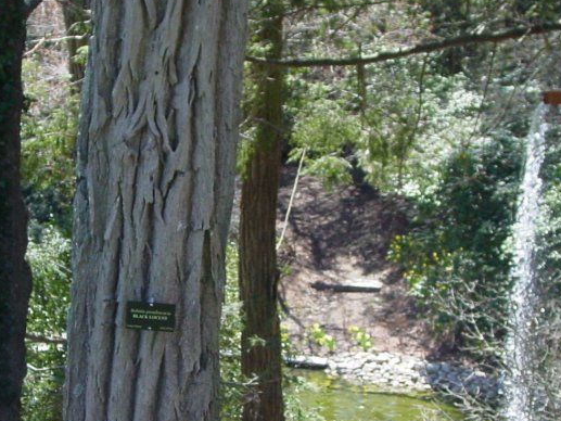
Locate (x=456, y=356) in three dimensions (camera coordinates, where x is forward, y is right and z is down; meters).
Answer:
(23.23, 3.57, 2.98)

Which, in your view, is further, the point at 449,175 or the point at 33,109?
the point at 449,175

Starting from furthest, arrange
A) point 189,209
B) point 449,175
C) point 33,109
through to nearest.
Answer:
point 449,175, point 33,109, point 189,209

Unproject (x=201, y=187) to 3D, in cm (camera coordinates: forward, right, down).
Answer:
(401, -28, -8)

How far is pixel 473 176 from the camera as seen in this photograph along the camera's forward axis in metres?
22.6

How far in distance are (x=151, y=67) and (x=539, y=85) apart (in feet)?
61.1

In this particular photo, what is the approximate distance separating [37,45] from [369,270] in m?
17.4

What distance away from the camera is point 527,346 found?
486 inches

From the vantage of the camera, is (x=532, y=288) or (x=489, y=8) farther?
(x=532, y=288)

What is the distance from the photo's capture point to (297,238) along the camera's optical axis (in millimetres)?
28599

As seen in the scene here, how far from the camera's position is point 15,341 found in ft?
30.1

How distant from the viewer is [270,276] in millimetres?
11349

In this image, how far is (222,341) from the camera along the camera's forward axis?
11.8m

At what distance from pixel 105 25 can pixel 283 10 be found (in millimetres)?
5614

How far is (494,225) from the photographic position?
74.5ft

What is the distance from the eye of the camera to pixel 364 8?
955cm

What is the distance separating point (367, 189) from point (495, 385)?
991 centimetres

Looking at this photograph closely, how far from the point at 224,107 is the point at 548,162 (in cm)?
1859

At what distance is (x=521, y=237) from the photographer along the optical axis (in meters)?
21.5

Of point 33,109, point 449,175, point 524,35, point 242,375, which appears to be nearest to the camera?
point 524,35

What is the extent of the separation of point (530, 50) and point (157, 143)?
1247 centimetres

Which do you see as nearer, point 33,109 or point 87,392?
point 87,392

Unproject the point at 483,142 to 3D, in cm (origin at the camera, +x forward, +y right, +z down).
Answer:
(2300, 402, -133)
